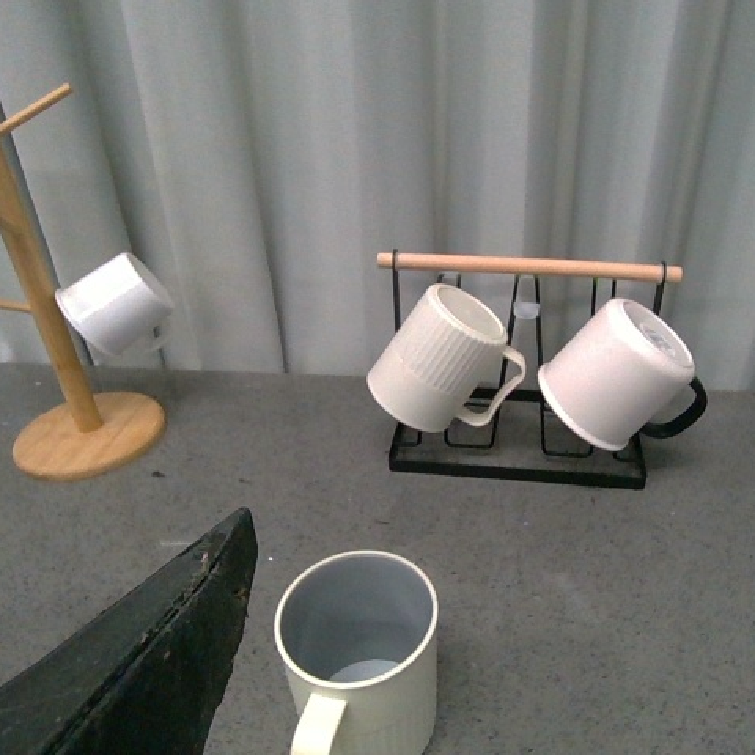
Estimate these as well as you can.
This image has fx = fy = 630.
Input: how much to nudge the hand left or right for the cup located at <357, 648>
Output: 2.6 inches to the left
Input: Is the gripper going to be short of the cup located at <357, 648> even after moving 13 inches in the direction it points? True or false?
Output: false
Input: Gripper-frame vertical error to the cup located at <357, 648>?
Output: 10.5 inches down
